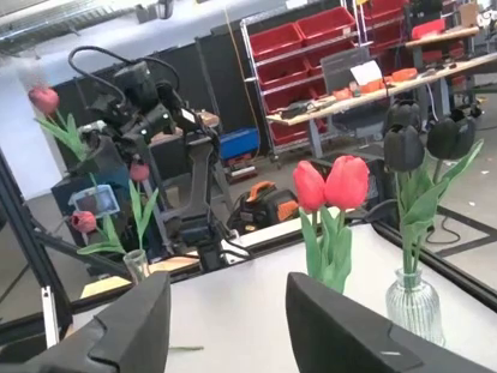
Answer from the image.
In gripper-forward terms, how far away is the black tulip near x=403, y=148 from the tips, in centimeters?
26.2 centimeters
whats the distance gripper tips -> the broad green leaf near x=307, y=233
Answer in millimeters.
270 millimeters
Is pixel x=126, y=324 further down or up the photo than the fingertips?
Down
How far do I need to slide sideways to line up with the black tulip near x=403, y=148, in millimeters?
Right by 183 millimeters
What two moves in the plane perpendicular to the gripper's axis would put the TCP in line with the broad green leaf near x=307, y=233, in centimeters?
Right by 9.5 centimeters / down by 8.4 centimeters
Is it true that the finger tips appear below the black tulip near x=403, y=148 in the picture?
Yes
